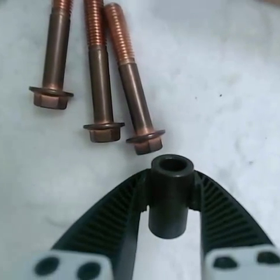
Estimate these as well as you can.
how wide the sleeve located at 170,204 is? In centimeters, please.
2.2 cm
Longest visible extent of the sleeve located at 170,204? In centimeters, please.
4.0 cm
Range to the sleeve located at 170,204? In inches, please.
4.6 in
